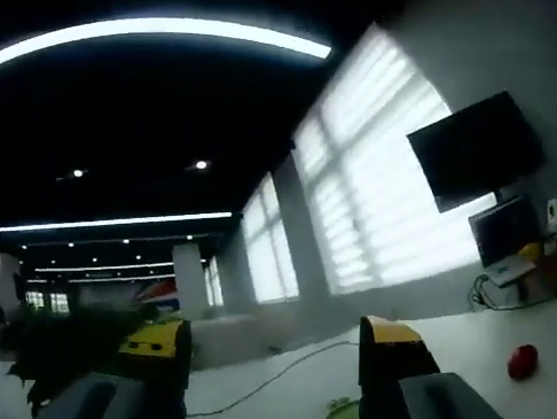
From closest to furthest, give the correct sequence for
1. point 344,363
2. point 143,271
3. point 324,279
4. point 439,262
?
point 344,363 < point 439,262 < point 324,279 < point 143,271

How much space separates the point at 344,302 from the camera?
6.788 feet

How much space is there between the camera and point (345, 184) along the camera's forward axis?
6.820 feet

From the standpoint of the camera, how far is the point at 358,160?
6.289 feet

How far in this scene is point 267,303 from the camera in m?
3.644

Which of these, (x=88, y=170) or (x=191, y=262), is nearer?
(x=88, y=170)

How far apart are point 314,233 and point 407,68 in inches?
71.65

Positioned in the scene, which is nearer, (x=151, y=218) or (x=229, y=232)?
(x=151, y=218)

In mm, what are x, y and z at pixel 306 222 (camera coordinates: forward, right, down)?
(2663, 310, 137)

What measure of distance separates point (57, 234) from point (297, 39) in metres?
5.104

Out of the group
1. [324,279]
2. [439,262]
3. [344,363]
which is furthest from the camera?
[324,279]

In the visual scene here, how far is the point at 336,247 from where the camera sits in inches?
86.91

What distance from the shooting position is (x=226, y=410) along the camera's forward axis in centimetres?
45.4

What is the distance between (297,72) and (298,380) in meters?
2.473

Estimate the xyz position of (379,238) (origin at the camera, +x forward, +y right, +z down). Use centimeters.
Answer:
(173.7, 77.9, 21.2)

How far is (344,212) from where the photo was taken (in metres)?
2.107

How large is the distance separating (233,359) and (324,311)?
112.0 cm

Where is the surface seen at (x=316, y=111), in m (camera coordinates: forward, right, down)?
(2.386, 0.410, -1.024)

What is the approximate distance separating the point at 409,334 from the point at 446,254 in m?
1.500

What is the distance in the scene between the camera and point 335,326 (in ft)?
7.069

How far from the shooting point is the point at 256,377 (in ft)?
2.354

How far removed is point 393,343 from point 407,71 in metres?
1.849

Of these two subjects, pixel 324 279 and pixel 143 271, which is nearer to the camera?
pixel 324 279
